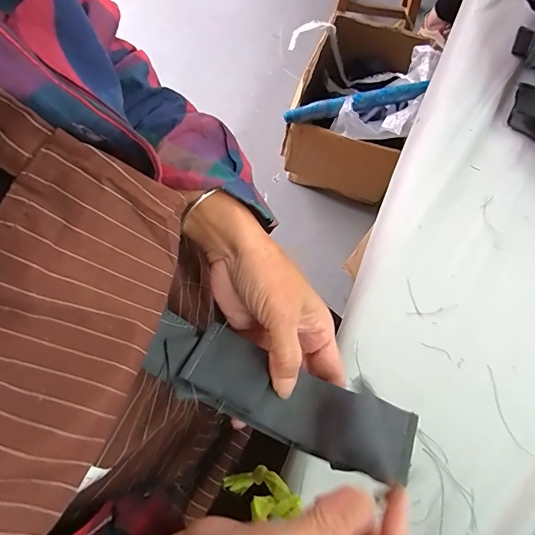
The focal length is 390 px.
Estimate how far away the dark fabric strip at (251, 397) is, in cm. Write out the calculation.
Edge pixels: (150, 343), (411, 452)
True span ≈ 18.3 cm
Span in pixels = sqrt((411 - 150)^2 + (452 - 343)^2) = 283 px
Distance from the camera = focal length * true span / span in pixels = 390 * 18.3 / 283 = 25.2 cm
